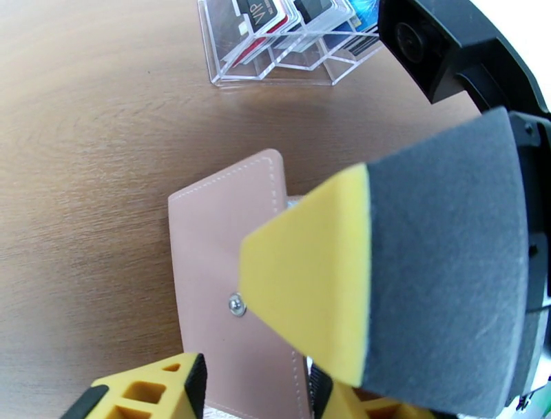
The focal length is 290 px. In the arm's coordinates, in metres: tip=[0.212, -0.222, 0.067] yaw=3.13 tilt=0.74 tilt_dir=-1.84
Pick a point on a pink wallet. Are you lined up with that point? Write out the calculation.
Pink wallet: at (257, 374)
Going straight down, the gripper lands at: (270, 359)
Offset right in the image: about -0.004 m
Offset up in the image: about -0.005 m
Image right, in the arm's axes = (cos(yaw), sin(yaw)) = (cos(3.13), sin(3.13)) = (-1.000, 0.012)
Image up, in the arm's axes = (-sin(yaw), cos(yaw)) = (-0.012, -1.000)
Move = offset right * image right + offset up * image up = -0.004 * (-1.000, 0.012) + (-0.005) * (-0.012, -1.000) = (0.004, 0.005) m
Target = tip + move = (0.212, -0.222) + (0.004, 0.005) = (0.216, -0.217) m
Length of the move = sqrt(0.004^2 + 0.005^2) = 0.006 m
Lined up (within 0.02 m)? 0.006 < 0.02, so yes
